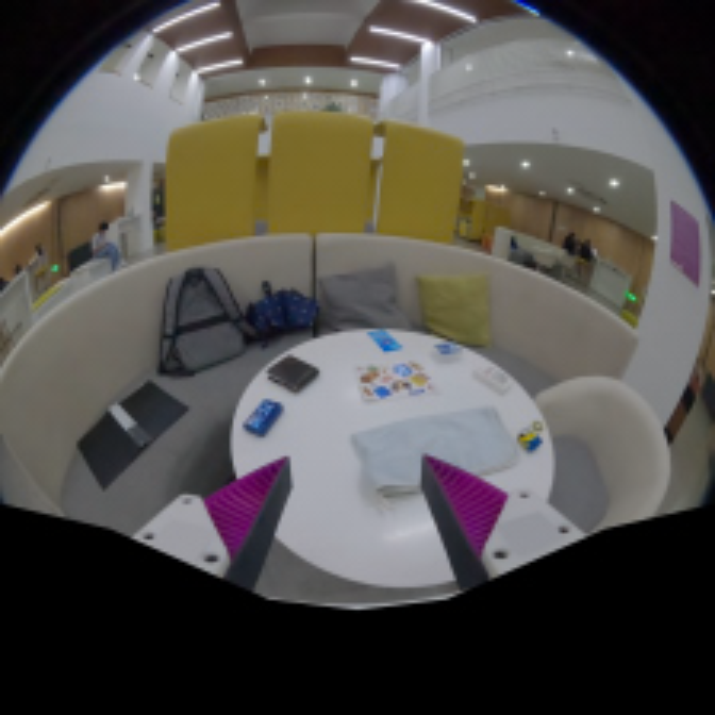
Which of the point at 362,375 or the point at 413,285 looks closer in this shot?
the point at 362,375

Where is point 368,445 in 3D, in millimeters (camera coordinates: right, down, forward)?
(23, 188, 572)

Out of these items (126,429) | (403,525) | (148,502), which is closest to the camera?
(403,525)

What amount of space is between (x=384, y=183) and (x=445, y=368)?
45.81 inches

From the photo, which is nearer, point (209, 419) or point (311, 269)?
point (209, 419)

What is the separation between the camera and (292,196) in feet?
4.193

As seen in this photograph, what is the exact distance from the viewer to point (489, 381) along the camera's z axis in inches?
29.99

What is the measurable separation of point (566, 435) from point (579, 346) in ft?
1.889

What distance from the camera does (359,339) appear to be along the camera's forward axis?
928 mm

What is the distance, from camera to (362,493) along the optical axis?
18.75 inches

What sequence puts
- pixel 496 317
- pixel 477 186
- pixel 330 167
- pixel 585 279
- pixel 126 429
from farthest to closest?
pixel 477 186 > pixel 585 279 > pixel 496 317 > pixel 330 167 > pixel 126 429

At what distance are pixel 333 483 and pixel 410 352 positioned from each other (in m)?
0.520

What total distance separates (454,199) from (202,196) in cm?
150.7

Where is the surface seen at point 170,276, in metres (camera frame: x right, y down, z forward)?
(-0.857, -0.368, 1.028)

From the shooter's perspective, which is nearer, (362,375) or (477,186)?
(362,375)

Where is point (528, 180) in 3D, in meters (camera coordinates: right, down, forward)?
(4.494, -4.646, 5.153)

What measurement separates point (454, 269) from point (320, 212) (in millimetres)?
816

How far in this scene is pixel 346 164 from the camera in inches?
49.47

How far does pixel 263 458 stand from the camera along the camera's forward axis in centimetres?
51.8

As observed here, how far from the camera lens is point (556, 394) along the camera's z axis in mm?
817

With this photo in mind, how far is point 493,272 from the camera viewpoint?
1400 mm

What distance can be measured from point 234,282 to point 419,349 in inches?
38.18

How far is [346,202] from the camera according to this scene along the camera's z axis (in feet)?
4.556
